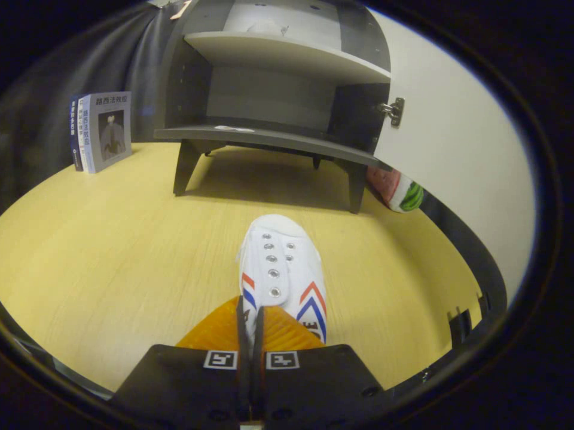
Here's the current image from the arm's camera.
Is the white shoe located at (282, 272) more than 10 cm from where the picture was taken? yep
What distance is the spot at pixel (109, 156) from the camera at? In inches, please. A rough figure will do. 13 in
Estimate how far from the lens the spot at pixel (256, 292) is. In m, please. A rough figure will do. 0.14 m
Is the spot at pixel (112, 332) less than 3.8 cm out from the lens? nope
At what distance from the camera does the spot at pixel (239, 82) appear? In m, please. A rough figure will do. 0.37 m
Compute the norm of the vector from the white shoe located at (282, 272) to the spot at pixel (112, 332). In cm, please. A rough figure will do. 17 cm
